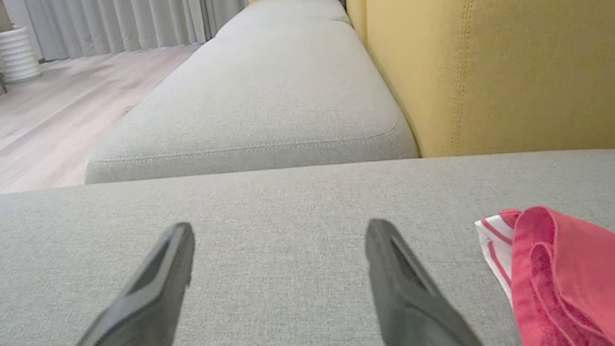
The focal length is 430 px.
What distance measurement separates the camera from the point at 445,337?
74 mm

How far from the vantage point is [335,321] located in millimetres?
267

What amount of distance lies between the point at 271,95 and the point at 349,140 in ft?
0.63

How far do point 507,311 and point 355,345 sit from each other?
97 mm

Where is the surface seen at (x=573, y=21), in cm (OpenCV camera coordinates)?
(30.9, -17.6, 52.3)

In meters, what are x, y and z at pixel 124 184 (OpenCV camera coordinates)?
(-0.224, 0.014, 0.506)

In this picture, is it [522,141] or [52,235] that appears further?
[522,141]

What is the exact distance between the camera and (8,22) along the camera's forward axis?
3.10 m

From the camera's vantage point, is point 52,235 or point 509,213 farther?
point 52,235

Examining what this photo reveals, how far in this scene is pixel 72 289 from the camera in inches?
12.37

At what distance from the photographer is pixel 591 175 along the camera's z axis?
1.396ft

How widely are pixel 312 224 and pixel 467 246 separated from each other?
0.12 metres

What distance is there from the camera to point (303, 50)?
1110mm

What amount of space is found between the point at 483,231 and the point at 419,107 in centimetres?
42.3

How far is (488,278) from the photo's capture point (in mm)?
292

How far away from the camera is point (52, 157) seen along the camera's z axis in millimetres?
1642

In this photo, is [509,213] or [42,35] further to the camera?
[42,35]

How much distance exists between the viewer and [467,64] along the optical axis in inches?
22.38

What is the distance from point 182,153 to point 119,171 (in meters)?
0.11

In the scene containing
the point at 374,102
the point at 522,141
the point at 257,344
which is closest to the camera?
the point at 257,344

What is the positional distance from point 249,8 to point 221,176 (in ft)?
6.92

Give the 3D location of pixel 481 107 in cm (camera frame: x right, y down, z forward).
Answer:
(22.8, -8.5, 58.3)

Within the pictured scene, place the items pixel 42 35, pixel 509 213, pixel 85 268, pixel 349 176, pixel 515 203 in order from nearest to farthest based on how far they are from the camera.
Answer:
pixel 509 213 → pixel 85 268 → pixel 515 203 → pixel 349 176 → pixel 42 35
